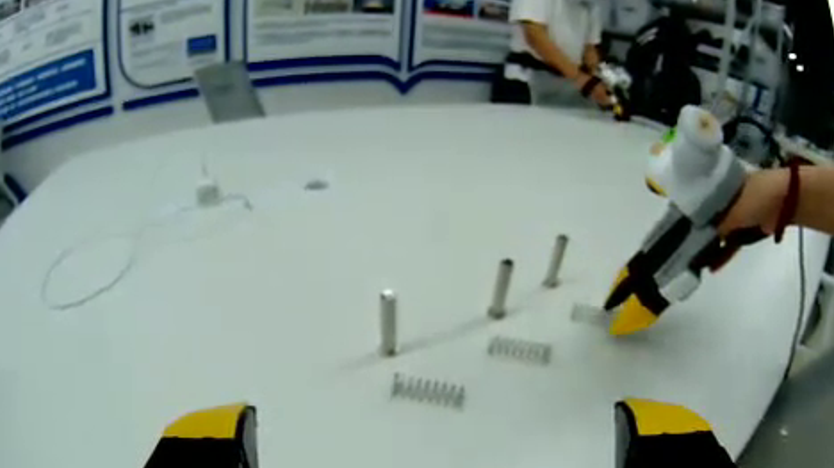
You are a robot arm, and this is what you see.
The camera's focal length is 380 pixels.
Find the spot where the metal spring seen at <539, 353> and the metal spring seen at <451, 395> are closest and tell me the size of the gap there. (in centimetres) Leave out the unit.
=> 5
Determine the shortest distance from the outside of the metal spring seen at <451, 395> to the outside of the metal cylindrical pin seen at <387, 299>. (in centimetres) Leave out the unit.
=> 2
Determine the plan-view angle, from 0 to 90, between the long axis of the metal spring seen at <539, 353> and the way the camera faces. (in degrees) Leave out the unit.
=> 76
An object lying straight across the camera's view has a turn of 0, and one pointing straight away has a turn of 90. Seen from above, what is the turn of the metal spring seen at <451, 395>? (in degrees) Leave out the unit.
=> 12
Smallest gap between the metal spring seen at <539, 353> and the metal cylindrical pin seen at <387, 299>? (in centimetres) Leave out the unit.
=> 8
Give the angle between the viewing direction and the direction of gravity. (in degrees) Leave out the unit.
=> 60
